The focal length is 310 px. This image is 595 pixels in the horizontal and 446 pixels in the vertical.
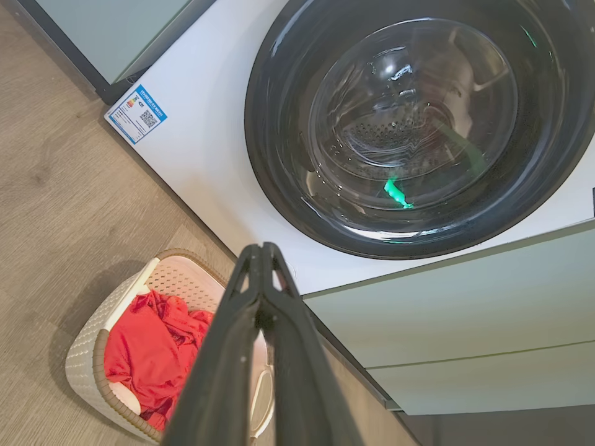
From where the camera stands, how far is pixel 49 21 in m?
0.450

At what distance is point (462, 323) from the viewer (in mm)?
809

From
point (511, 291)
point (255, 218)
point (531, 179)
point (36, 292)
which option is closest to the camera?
point (36, 292)

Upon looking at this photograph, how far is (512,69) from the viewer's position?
40.6 cm

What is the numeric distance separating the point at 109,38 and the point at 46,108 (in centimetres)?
16.9

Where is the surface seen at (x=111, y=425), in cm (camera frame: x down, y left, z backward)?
(30.0, 27.2, -42.1)

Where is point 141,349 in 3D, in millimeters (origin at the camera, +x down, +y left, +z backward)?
(186, 228, -428)

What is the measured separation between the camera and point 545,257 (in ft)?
2.035

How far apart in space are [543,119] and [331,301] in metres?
0.584

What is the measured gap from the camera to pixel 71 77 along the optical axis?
53.4 centimetres

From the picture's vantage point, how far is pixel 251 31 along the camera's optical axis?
40.8 cm

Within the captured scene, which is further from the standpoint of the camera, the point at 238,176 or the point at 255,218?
the point at 255,218

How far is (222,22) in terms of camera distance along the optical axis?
0.406m

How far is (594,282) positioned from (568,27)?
542mm

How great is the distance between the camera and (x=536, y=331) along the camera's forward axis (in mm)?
783

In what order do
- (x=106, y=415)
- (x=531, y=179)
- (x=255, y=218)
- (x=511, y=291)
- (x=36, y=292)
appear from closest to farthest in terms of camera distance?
(x=106, y=415) < (x=36, y=292) < (x=531, y=179) < (x=255, y=218) < (x=511, y=291)

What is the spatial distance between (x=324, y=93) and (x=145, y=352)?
47.3 centimetres

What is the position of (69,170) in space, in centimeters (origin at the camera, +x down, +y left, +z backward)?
(-9.1, 39.2, -48.3)

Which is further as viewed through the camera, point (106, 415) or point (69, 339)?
point (69, 339)

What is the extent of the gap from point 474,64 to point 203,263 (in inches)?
18.87

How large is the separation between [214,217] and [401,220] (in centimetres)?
38.3

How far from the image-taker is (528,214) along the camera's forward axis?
508 mm

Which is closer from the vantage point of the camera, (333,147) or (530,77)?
(530,77)
